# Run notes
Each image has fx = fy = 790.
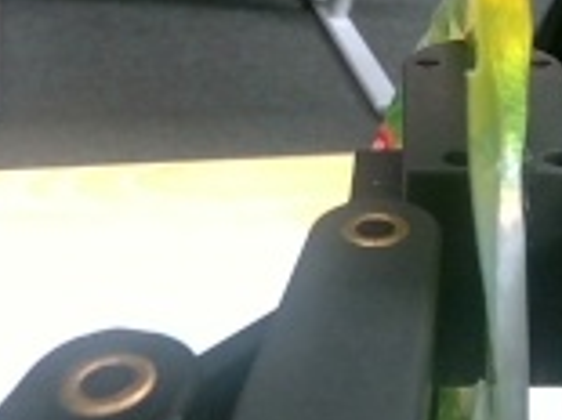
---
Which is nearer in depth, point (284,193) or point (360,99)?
Point (284,193)
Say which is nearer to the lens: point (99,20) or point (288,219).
Point (288,219)
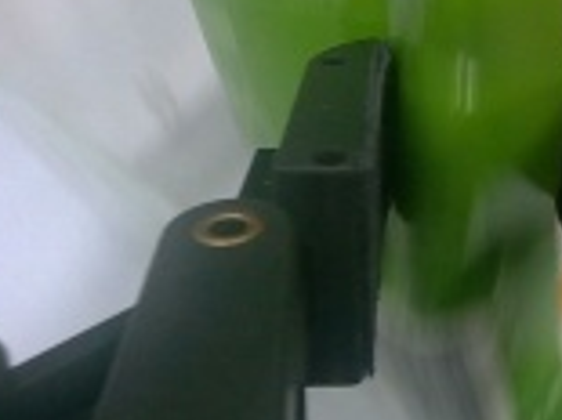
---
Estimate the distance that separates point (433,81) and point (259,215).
27 mm
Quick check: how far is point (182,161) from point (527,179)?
144 mm
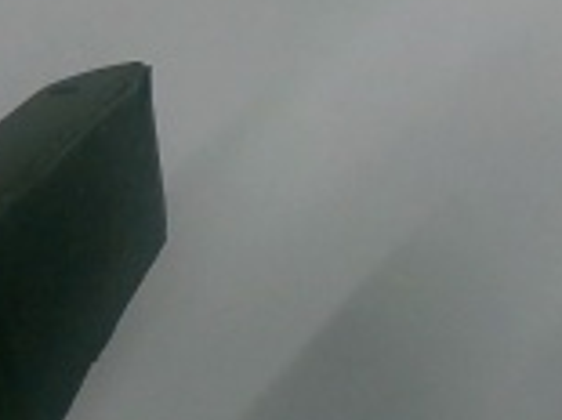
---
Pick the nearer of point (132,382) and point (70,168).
Point (70,168)
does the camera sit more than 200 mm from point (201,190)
No
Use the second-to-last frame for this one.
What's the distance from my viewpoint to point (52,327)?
212 mm
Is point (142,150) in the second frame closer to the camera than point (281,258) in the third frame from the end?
Yes
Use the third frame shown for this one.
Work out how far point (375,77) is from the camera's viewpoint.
148 mm
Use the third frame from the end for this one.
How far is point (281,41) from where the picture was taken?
1801 mm
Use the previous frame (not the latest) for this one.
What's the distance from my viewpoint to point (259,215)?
80 mm
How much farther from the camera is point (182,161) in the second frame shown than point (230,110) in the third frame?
75 mm
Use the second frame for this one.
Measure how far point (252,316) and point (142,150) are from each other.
170 mm
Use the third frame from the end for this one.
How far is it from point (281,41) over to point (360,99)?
250 mm
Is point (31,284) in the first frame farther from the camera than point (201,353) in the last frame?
Yes
